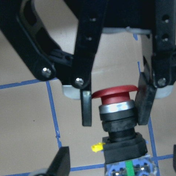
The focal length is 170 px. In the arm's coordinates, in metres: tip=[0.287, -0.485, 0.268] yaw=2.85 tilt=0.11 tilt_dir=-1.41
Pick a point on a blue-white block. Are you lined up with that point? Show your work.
Blue-white block: at (131, 169)
Where the gripper would land: (120, 149)
Gap right in the picture ≈ 0.008 m
Gap up in the picture ≈ -0.001 m
Picture right, in the arm's axes = (cos(yaw), sin(yaw)) = (cos(2.85), sin(2.85)) = (-0.958, 0.287)
Picture up, in the arm's axes = (-sin(yaw), cos(yaw)) = (-0.287, -0.958)
Move = gap right · picture right + gap up · picture up = 0.008 · (-0.958, 0.287) + (-0.001) · (-0.287, -0.958) = (-0.007, 0.003) m
Target = tip + move = (0.287, -0.485) + (-0.007, 0.003) = (0.280, -0.482) m
Distance to move = √((-0.007)² + 0.003²) = 0.008 m
Lined up (within 0.02 m)? 0.008 < 0.02, so yes
